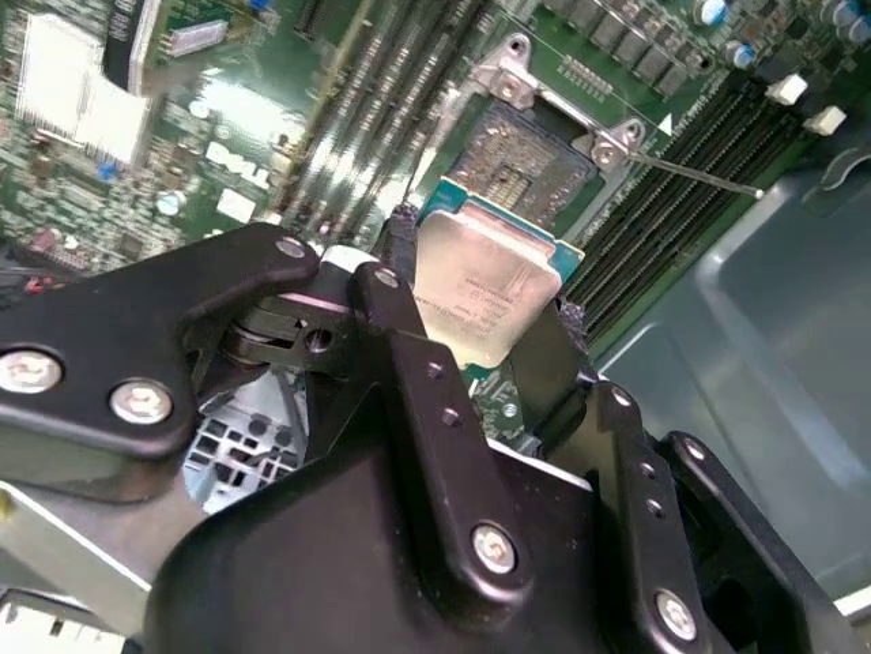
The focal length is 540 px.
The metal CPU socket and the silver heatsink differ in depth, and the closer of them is the metal CPU socket.
